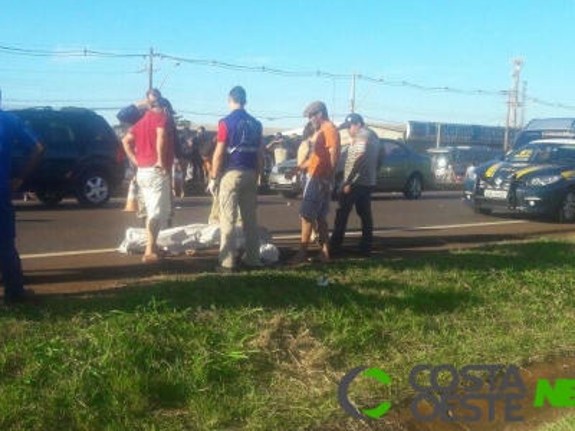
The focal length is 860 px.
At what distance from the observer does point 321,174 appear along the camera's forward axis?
350 inches

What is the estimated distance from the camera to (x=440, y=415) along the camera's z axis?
6181mm

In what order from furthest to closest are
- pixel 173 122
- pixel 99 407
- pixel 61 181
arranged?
pixel 61 181 → pixel 173 122 → pixel 99 407

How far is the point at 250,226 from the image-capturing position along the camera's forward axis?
8.00m

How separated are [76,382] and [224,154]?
10.1ft

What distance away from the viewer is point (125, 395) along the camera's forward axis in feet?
17.1

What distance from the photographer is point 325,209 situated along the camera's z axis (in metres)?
8.93

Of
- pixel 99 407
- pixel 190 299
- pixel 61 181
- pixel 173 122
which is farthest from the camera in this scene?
pixel 61 181

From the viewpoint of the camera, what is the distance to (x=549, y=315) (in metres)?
8.41

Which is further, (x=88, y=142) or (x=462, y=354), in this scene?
(x=88, y=142)

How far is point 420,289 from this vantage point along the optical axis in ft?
26.7

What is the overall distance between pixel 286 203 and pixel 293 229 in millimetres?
5490

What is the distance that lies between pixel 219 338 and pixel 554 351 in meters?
3.00

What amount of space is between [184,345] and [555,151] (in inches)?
480

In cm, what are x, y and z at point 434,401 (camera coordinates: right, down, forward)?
(106, 134, 628)

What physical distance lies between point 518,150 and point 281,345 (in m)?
12.3

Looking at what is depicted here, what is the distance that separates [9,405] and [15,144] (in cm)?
210

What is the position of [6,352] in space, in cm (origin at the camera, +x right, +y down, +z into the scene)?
(-176, 86, 527)

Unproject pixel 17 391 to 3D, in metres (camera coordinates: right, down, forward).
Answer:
(-1.57, 1.03, 4.90)

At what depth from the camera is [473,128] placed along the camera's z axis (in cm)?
6523

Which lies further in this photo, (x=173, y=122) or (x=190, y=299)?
(x=173, y=122)

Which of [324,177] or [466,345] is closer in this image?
[466,345]

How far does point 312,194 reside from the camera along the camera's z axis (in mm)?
8923
